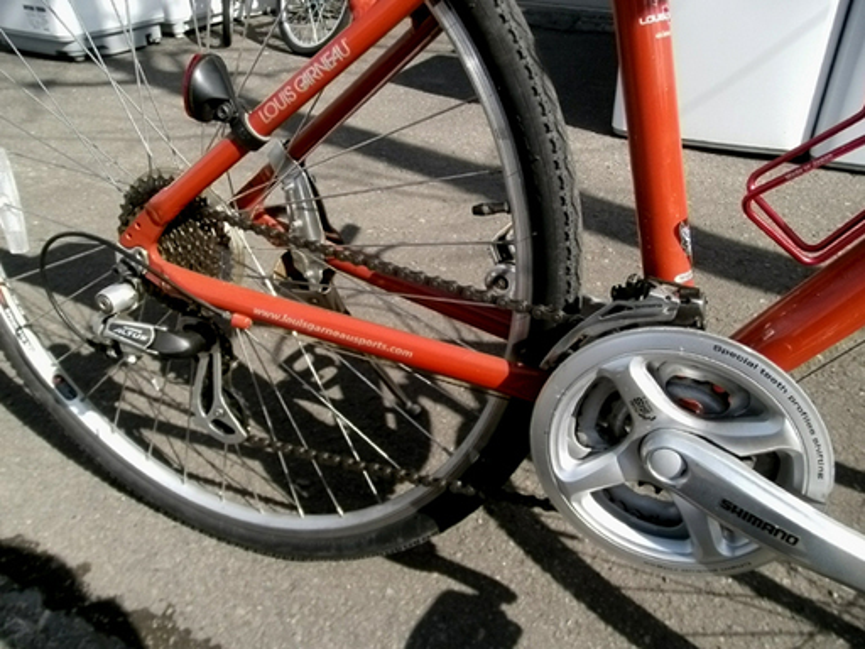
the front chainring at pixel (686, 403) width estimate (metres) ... 0.193
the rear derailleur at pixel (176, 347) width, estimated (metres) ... 0.071
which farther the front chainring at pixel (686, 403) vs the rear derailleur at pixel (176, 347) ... rear derailleur
